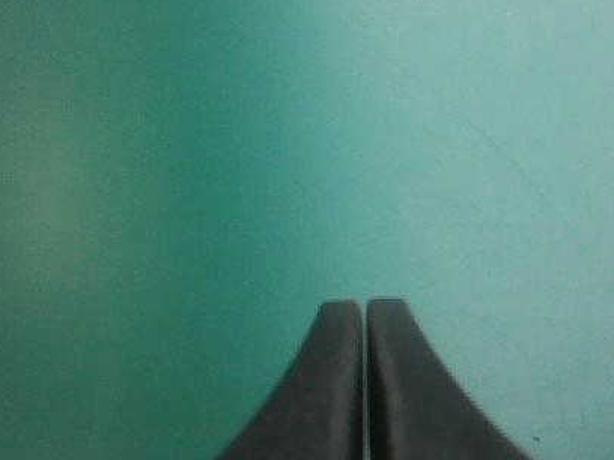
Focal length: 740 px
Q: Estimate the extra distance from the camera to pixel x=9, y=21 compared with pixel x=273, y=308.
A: Estimated 8.2cm.
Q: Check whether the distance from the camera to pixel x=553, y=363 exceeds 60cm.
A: No.
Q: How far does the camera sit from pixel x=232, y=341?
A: 36.5cm or so.
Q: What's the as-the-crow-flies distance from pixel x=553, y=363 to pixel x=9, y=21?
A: Straight line: 36.2cm.
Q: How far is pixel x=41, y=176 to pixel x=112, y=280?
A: Looks like 7.4cm.
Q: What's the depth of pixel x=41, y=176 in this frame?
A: Approximately 40.8cm.
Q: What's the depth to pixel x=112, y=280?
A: Close to 38.2cm.
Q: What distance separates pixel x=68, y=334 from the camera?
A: Approximately 37.3cm.
